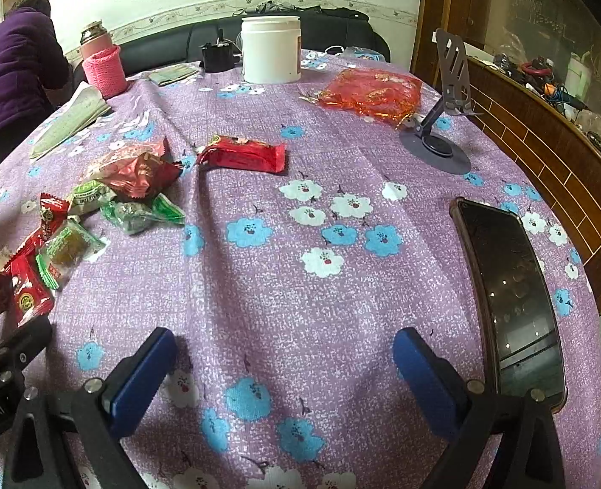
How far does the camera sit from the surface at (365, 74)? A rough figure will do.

33 cm

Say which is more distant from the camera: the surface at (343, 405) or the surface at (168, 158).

the surface at (168, 158)

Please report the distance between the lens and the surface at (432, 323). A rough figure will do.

12 cm

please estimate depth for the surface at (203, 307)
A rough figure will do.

11 cm

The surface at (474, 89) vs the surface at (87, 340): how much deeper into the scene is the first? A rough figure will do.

63 cm

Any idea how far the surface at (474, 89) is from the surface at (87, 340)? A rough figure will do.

122 cm

